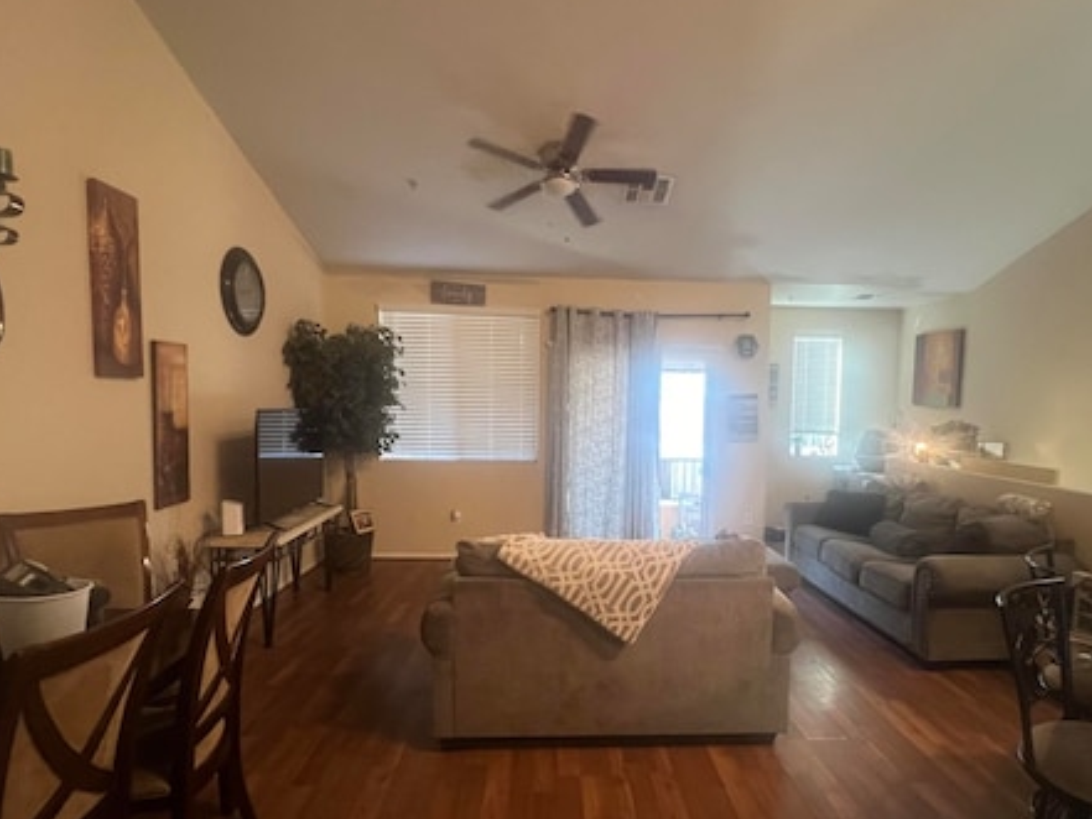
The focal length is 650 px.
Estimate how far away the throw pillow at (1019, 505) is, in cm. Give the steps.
Opposite edges: (995, 501), (1049, 512)
True size ≈ 36.1 cm
Size in the image = √((1049 − 995)² + (512 − 501)²) = 55 px
Depth = focal length × true size ÷ size in the image = 650 × 36.1 ÷ 55 = 426.6 cm
